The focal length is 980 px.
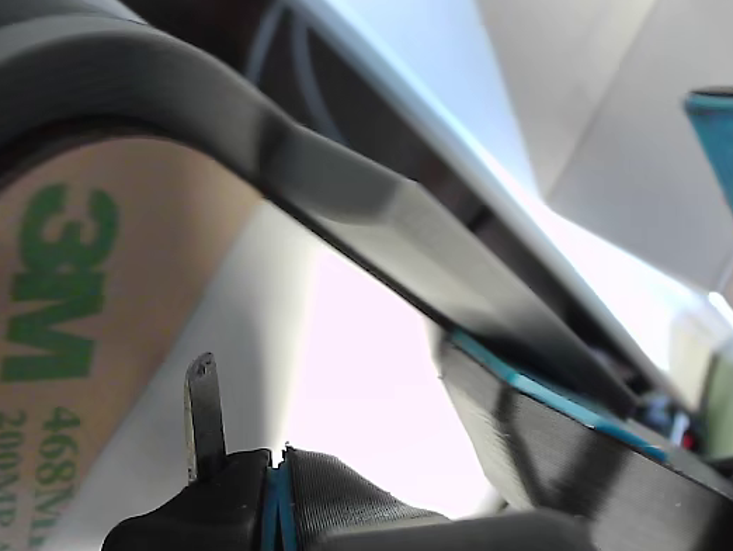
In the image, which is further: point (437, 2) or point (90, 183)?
point (437, 2)

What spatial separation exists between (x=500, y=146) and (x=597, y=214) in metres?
0.043

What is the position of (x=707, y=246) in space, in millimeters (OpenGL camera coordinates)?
(108, 10, -292)

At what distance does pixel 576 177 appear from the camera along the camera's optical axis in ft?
1.063

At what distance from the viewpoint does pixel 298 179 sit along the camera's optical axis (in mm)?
118

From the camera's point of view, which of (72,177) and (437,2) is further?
(437,2)

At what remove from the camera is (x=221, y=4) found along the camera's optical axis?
0.219 m

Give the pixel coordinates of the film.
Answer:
(55, 357)

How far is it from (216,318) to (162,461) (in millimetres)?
21

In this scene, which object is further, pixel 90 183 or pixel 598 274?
pixel 598 274

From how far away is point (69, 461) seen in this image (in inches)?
4.36

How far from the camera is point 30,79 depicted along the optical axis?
0.310 ft

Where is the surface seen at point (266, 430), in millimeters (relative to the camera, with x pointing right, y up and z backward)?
(-14, -22, -134)

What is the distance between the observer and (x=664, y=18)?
0.318m

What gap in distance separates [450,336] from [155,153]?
0.065 m

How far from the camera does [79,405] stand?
0.357 feet

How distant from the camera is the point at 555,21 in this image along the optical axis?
0.955 ft
